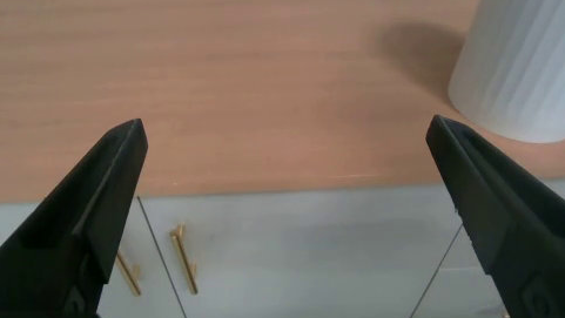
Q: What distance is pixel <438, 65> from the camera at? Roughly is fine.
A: about 58cm
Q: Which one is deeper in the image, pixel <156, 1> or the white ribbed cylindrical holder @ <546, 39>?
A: pixel <156, 1>
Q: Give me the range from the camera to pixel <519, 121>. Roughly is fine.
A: about 44cm
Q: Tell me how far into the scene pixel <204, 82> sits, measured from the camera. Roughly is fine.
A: about 53cm
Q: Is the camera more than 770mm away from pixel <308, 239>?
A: no
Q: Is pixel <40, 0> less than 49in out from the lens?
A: yes
